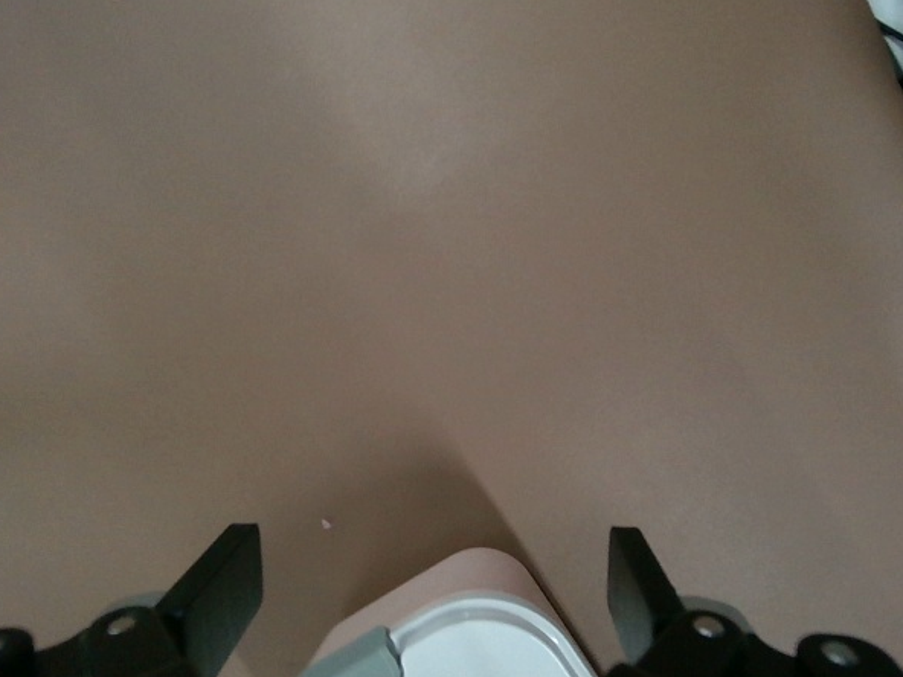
From the jaws, how far left or right is the clip @ (353, 667)?
A) 2.3 in left
B) 2.3 in right
Answer:
A
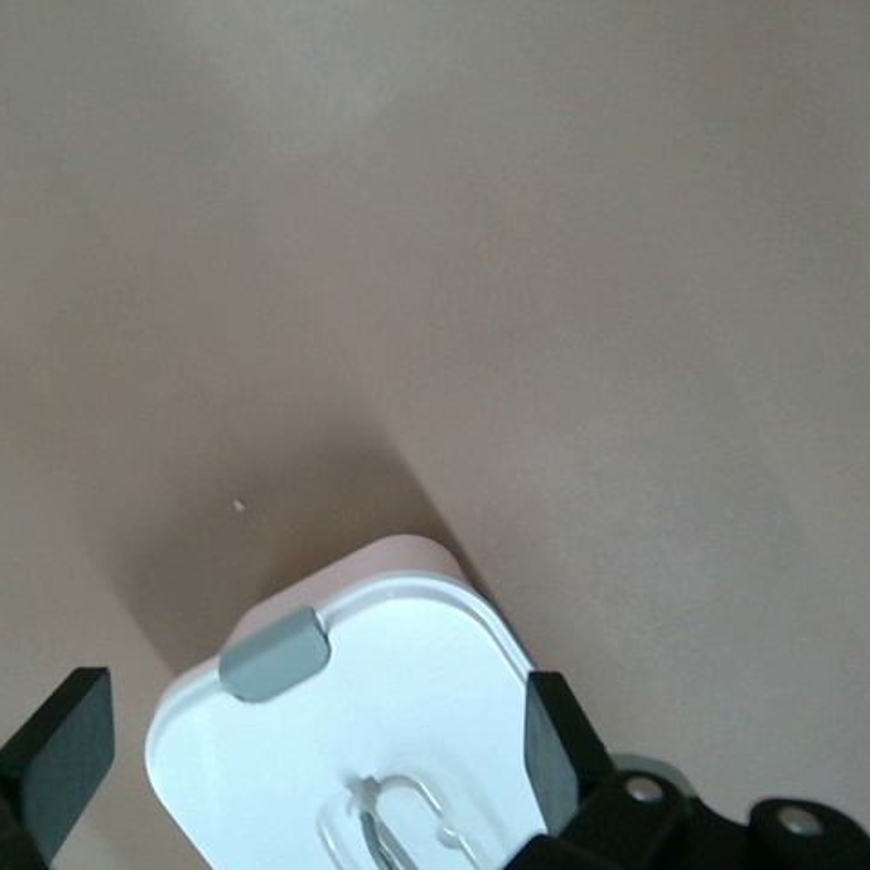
From the jaws, how far left or right is the lid @ (376, 696)?
Answer:
0.7 in right
